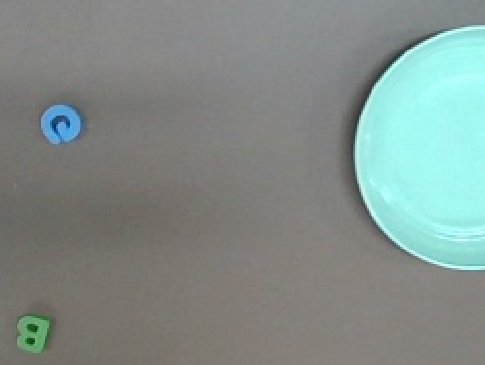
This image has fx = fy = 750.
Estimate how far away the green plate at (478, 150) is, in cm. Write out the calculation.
Physical size ≈ 19.9 cm
Edge pixels: (478, 26), (478, 270)
Apparent size = 270 − 26 = 244 px
Distance from the camera = focal length × physical size ÷ apparent size = 750 × 19.9 ÷ 244 = 61.2 cm
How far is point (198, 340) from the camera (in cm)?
64.3
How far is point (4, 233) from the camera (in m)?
0.628
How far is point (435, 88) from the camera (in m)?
0.608
